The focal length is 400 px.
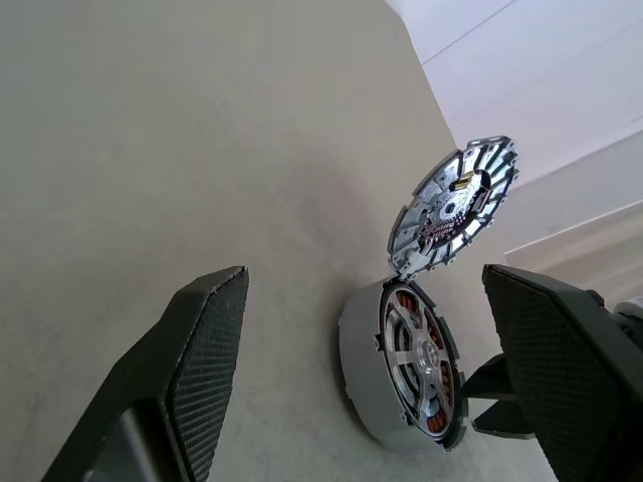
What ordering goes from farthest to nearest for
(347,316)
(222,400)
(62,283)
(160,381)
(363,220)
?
1. (363,220)
2. (347,316)
3. (62,283)
4. (222,400)
5. (160,381)

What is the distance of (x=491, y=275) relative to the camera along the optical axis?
0.10 metres

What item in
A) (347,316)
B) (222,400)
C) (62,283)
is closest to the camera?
(222,400)

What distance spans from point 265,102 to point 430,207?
0.12 m

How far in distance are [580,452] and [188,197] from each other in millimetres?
147

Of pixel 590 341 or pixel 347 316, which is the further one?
pixel 347 316

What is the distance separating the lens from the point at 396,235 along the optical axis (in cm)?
19.9

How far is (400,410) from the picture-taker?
0.18 meters

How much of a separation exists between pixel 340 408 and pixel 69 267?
0.437ft

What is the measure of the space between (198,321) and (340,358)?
0.15 meters

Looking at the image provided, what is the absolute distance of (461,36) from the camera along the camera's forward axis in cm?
76.7

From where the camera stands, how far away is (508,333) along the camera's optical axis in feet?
0.30

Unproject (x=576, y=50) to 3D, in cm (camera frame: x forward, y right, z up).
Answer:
(77.4, 50.0, 38.2)

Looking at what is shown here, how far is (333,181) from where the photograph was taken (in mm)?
270

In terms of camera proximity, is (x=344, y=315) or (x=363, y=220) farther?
(x=363, y=220)

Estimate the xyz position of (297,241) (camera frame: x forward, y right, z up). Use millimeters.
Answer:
(213, -13, 1)

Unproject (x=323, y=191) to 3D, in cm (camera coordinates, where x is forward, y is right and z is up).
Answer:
(25.4, 0.0, 3.4)

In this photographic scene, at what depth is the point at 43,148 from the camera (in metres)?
0.12

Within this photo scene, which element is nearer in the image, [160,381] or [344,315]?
[160,381]

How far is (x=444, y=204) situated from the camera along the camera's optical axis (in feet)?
0.65

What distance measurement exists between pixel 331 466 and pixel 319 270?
0.10 m

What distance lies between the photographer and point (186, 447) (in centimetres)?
6.3

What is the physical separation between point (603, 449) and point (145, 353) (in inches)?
2.88
